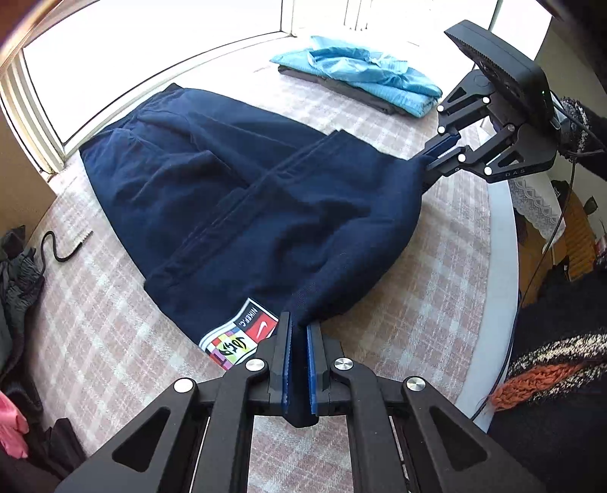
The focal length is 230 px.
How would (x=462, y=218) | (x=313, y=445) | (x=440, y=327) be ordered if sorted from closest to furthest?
(x=313, y=445) → (x=440, y=327) → (x=462, y=218)

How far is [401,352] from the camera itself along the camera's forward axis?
7.82 inches

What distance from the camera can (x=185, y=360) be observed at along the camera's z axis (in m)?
0.186

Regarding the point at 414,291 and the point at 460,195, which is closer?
the point at 414,291

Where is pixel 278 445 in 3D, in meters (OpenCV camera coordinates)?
(-0.019, 0.169, 0.159)

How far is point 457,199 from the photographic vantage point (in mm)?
291

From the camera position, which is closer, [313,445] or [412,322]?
[313,445]

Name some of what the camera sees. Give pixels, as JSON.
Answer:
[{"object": "bright badge", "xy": [242, 337]}, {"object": "folded light blue shirt", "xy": [364, 72]}]

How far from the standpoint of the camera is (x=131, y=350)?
0.184 meters

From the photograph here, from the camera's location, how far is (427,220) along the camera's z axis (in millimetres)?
270

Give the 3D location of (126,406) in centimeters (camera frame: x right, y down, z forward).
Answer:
(-18.2, 15.7, 15.6)

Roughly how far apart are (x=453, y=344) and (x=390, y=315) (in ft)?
0.288

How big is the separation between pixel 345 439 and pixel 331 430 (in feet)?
0.057

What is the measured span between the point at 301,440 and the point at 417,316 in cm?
16.7

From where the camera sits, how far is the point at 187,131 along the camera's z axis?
28.5 cm

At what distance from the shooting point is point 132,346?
18.6cm

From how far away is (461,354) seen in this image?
0.198 meters

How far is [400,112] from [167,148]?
43.4 centimetres
